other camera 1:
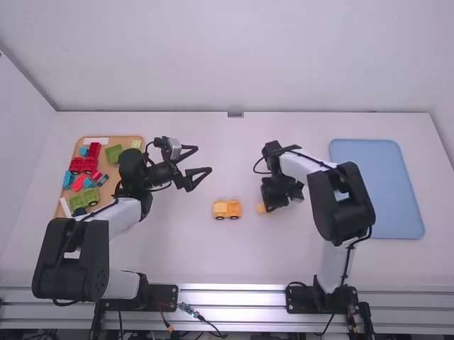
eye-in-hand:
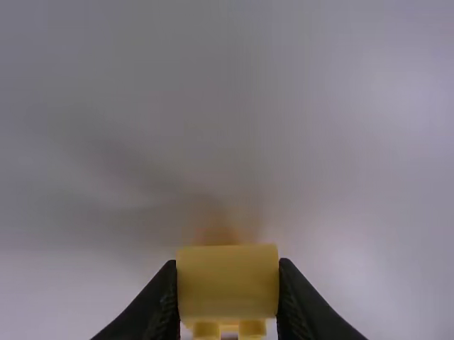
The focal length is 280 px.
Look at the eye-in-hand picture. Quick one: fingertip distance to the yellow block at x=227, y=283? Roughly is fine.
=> 0.01 meters
